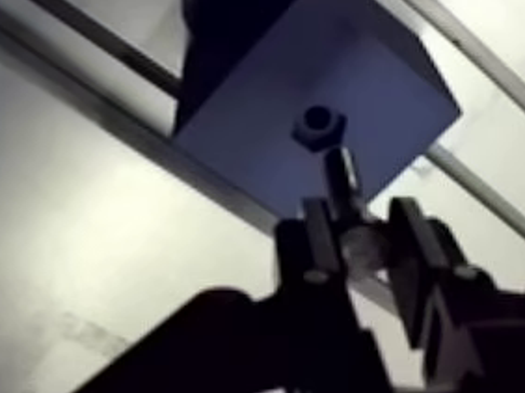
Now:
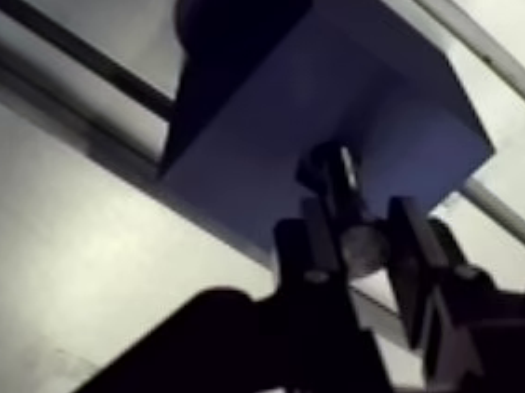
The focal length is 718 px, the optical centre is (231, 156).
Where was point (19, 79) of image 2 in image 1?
[38, 58]
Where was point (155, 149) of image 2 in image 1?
[164, 124]
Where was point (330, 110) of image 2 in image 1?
[322, 76]
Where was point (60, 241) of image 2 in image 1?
[71, 208]
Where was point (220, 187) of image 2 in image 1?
[227, 144]
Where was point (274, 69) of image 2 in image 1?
[275, 40]
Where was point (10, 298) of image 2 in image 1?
[21, 265]
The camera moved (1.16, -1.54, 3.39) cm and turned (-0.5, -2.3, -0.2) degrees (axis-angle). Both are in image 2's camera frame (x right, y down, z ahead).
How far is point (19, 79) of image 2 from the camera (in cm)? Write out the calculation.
Same point in image 1: (38, 58)
Lens distortion: too large to triangulate
Depth ≈ 27.9 cm
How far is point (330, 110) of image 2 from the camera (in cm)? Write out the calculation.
Same point in image 1: (322, 76)
Lens distortion: small
Without the rotation = (322, 76) rotated by (0.5, 2.3, 0.2) degrees = (352, 70)
Shift in y = 70 - 110 = -40 px
Pixels from centre = 70 - 156 = -86 px
Depth = (focal length * move down - pixels from centre * move ahead) / shift = (718 * (-1.54) - (-86) * 3.39) / (-40) = (-1105.72 - (-291.54)) / (-40) = -814.18 / (-40) = 20.4 cm
